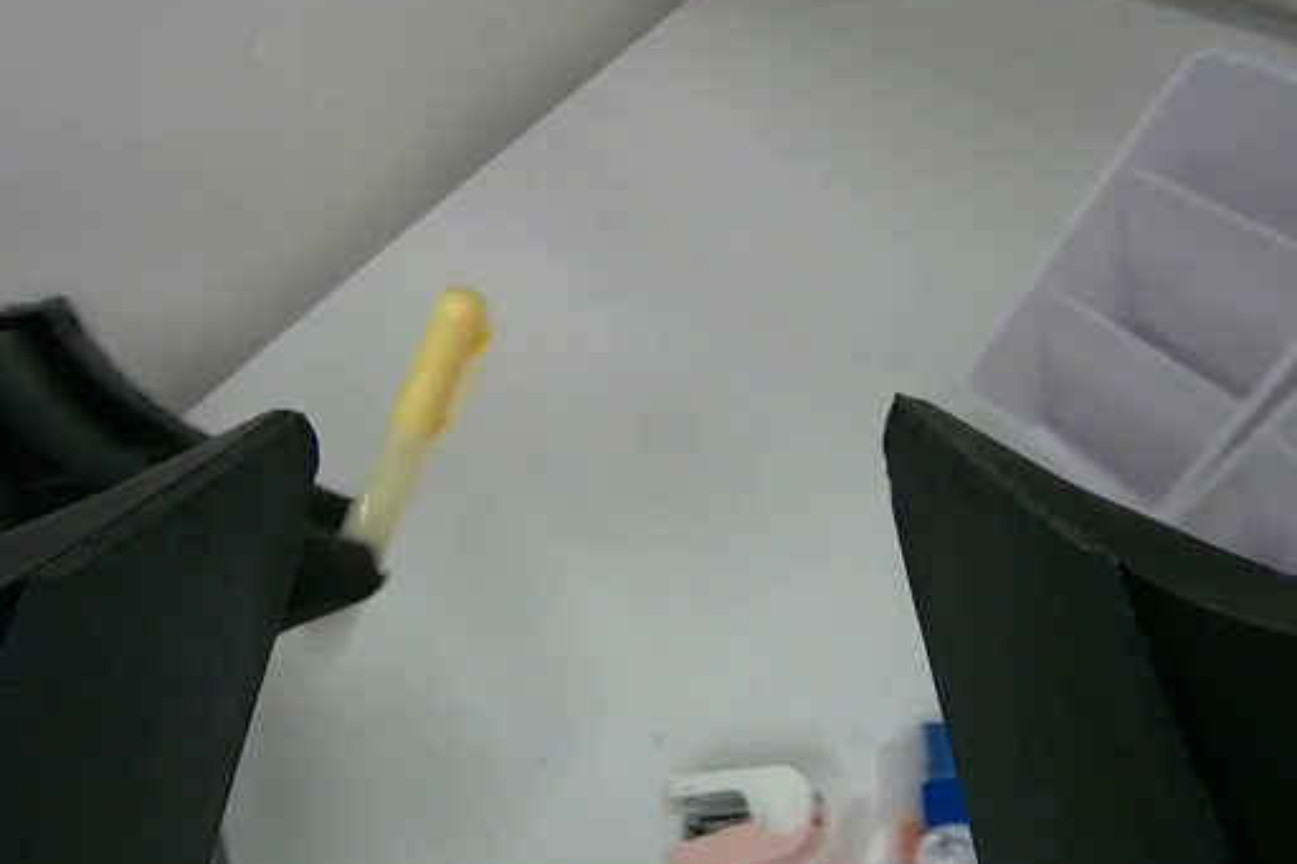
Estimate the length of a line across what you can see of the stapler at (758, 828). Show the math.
True span: about 5.6 cm
Endpoints: (683, 837), (824, 821)
Span in pixels = sqrt((824 - 683)^2 + (837 - 821)^2) = 142 px
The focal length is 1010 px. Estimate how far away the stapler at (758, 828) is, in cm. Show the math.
Depth = focal length * true span / span in pixels = 1010 * 5.6 / 142 = 39.8 cm
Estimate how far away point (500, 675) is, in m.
0.499
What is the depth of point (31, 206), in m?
0.683
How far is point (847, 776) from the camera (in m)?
0.400
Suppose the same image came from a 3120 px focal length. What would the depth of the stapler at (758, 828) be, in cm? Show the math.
Depth = focal length * true span / span in pixels = 3120 * 5.6 / 142 = 123.0 cm
